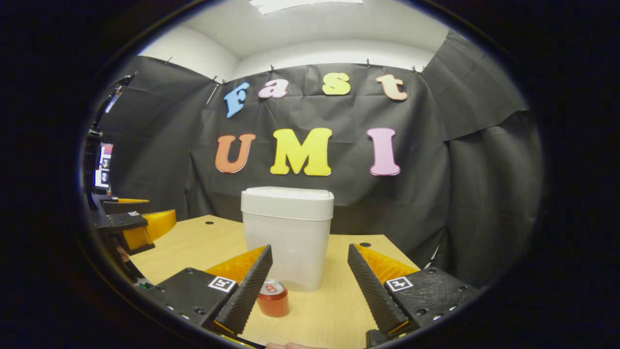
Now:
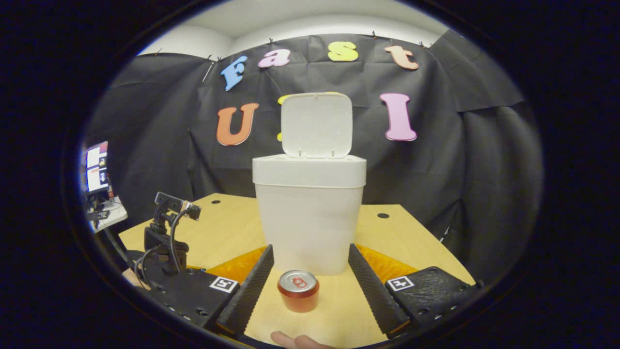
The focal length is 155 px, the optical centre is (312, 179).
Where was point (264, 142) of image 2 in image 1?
[257, 173]
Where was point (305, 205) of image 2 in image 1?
[282, 233]
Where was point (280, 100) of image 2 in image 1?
[275, 133]
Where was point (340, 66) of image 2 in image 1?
[332, 100]
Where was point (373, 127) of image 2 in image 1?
[358, 163]
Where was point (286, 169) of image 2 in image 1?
[269, 202]
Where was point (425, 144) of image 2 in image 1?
[409, 177]
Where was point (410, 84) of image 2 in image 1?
[397, 117]
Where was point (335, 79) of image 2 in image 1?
[326, 114]
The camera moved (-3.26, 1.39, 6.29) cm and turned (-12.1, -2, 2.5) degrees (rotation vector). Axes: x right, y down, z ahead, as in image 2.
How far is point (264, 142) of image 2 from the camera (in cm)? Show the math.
In image 1: (257, 173)
Lens distortion: too large to triangulate
Depth by eye ≈ 79.8 cm
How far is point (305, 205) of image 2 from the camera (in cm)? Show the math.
In image 1: (282, 233)
Lens distortion: too large to triangulate
Depth by eye ≈ 23.9 cm
